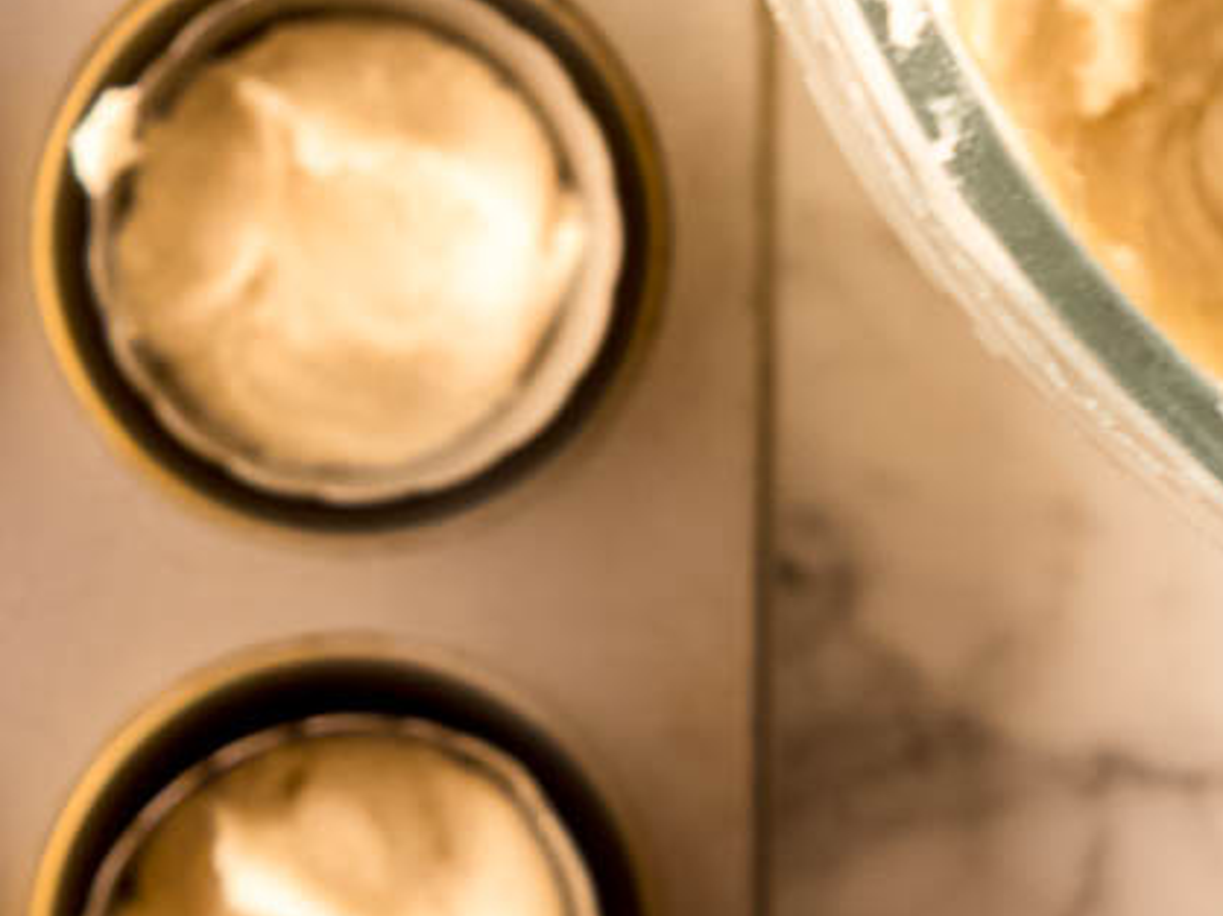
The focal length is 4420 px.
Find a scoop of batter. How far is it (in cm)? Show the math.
Pixel: (332, 244)
Edges: (98, 200), (574, 282)
Size in the image = sqrt((574 - 98)^2 + (282 - 200)^2) = 483 px
Actual size ≈ 5.5 cm
Depth = focal length * actual size / size in the image = 4420 * 5.5 / 483 = 50.3 cm
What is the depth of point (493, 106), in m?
0.502
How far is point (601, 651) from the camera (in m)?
0.510
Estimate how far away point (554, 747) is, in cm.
50.5
